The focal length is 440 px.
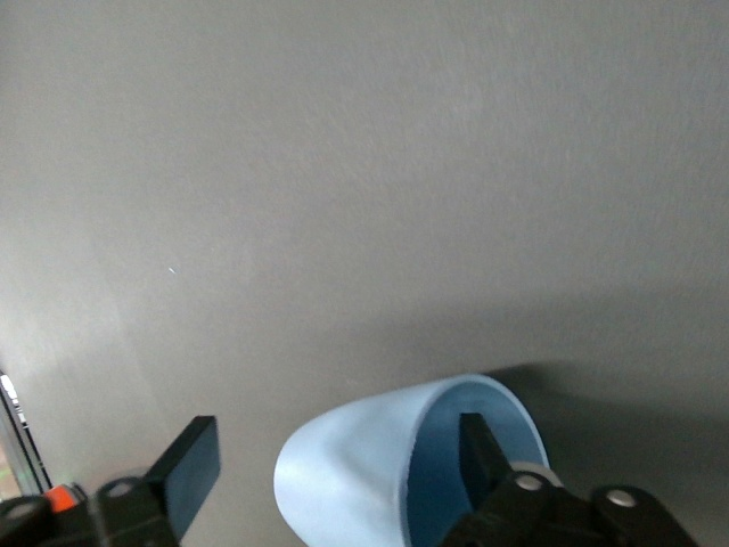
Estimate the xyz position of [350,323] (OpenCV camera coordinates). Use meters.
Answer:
(-0.009, 0.023, 0.225)

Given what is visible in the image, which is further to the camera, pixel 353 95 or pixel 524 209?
pixel 353 95

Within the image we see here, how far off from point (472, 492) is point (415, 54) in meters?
0.153

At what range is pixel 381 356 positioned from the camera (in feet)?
0.714

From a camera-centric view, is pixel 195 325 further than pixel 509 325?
Yes

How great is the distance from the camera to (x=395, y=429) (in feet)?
0.481

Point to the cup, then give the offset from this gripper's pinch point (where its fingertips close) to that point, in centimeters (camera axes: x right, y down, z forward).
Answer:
(353, 484), offset (0.6, 0.5, -2.0)

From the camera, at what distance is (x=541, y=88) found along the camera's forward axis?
140 mm

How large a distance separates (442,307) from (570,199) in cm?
6.7

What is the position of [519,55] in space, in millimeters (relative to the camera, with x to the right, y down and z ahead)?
(49, -72, 142)

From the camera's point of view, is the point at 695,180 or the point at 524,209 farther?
the point at 524,209

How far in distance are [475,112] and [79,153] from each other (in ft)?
1.231

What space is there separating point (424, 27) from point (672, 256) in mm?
114

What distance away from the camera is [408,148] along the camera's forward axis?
177 mm

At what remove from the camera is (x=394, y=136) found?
17.9 centimetres

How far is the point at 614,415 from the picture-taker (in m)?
0.153

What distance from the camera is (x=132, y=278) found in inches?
15.05

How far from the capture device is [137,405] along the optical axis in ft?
1.520
